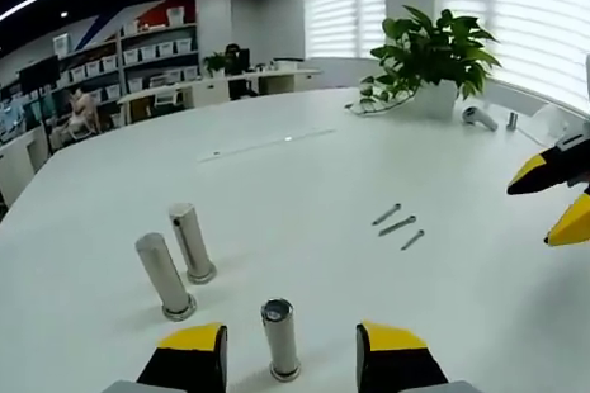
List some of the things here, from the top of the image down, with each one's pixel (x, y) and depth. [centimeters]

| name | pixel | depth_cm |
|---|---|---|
| white storage bin | [175, 15] | 376.5 |
| white storage bin | [131, 56] | 369.3 |
| green potted plant | [429, 62] | 59.7 |
| green potted plant | [215, 64] | 290.6 |
| white office desk | [202, 93] | 259.4 |

